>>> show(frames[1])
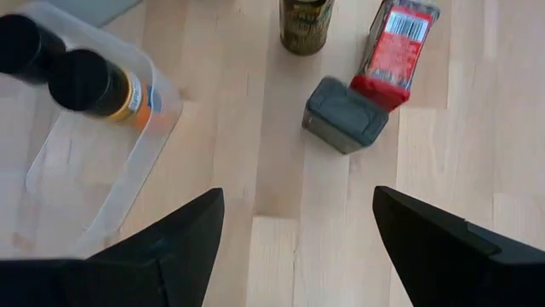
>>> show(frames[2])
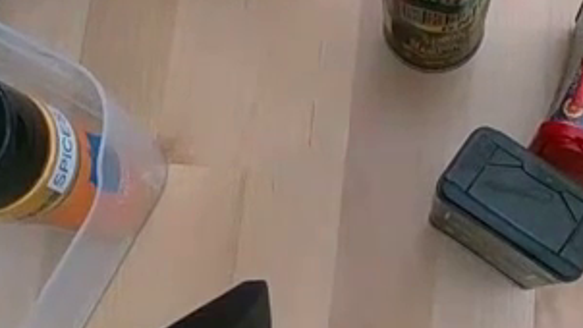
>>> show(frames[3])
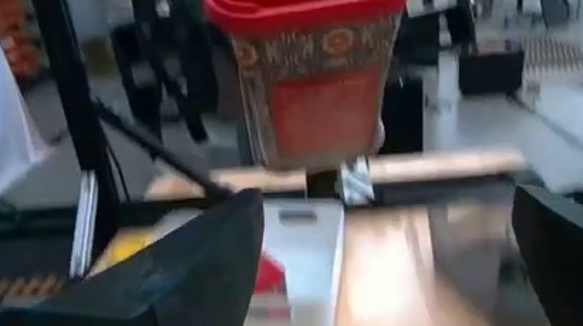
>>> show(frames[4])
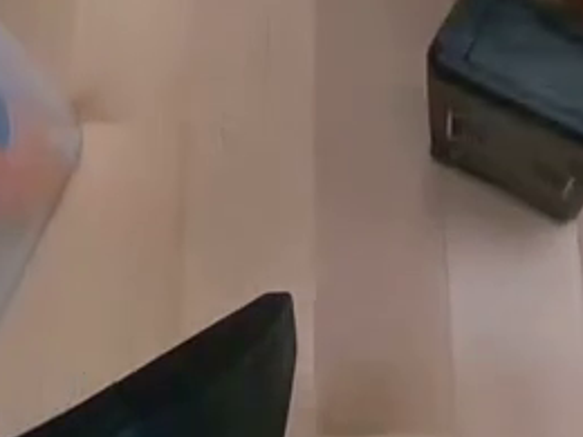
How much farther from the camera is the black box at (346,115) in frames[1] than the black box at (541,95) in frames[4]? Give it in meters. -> 0.03 m
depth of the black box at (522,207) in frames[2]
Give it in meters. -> 0.21 m
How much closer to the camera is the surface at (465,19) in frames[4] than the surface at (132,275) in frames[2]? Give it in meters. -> 0.13 m
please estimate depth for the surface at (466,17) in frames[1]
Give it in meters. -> 0.29 m
